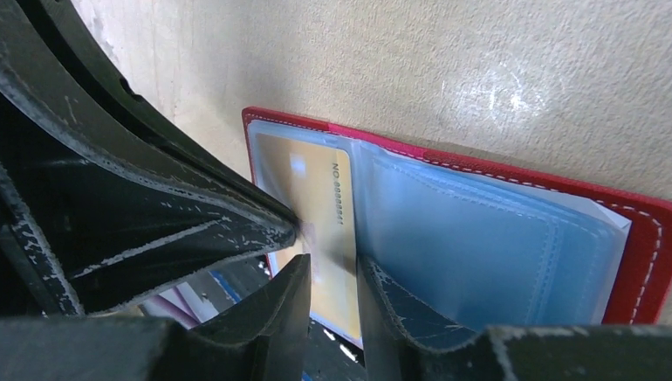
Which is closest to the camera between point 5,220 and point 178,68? point 5,220
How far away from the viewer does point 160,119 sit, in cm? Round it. 13
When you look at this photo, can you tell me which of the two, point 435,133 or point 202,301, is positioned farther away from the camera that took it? point 202,301
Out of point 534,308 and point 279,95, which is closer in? point 534,308
